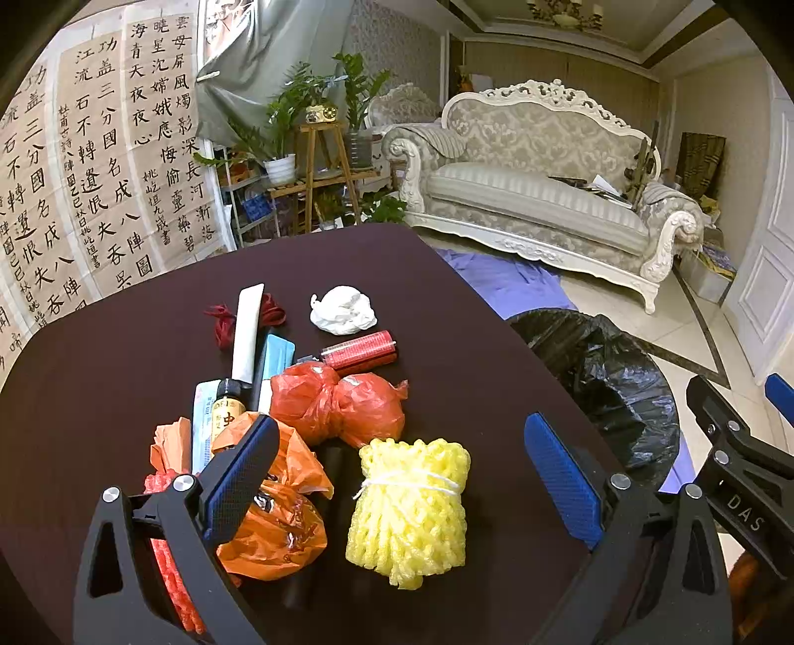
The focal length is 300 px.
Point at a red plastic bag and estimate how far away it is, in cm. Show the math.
Pixel: (367, 406)
Endpoints: (333, 408), (403, 414)
Size in pixels = sqrt((403 - 333)^2 + (414 - 408)^2) = 70 px
Actual size ≈ 3.8 cm
Depth = focal length * actual size / size in pixels = 300 * 3.8 / 70 = 16.3 cm
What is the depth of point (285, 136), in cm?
111.7
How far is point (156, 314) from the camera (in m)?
0.27
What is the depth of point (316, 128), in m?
1.08
